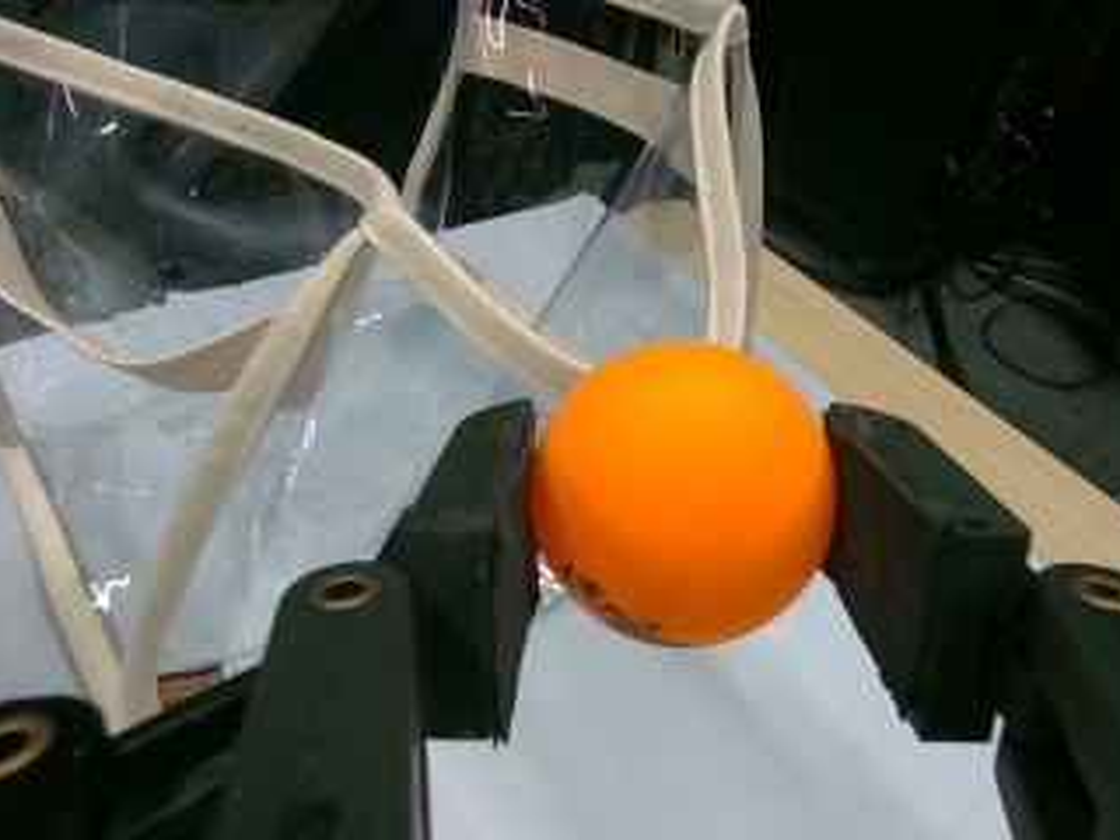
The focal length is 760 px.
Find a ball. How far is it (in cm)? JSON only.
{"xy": [684, 495], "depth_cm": 7.3}
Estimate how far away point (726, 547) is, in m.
0.073
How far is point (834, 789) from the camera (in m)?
0.269
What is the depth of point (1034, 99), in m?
1.637
